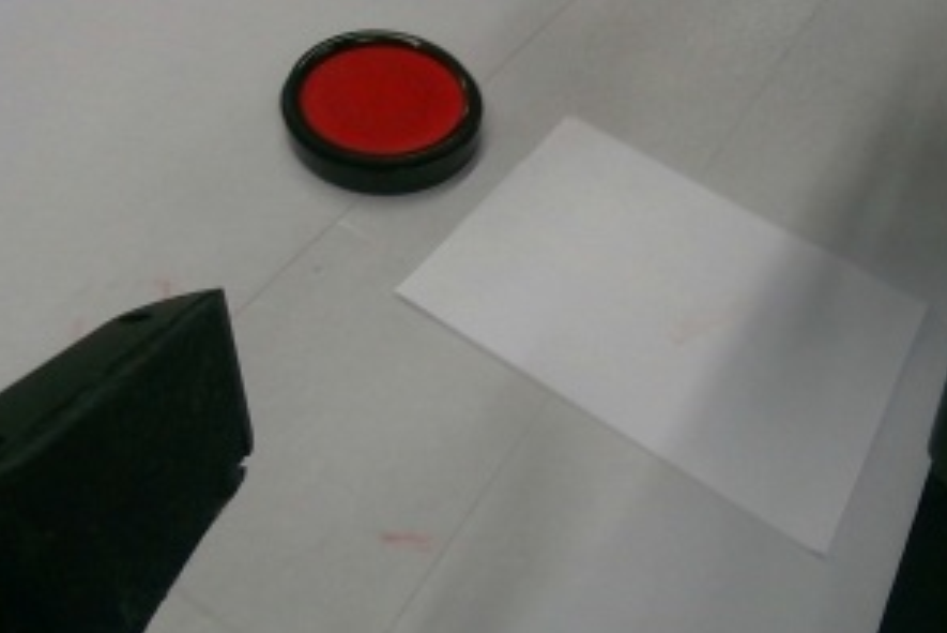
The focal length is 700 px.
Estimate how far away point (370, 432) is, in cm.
19.4
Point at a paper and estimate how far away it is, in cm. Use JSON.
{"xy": [666, 319], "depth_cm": 22.5}
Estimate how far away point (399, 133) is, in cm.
23.4
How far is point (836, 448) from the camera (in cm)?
21.0
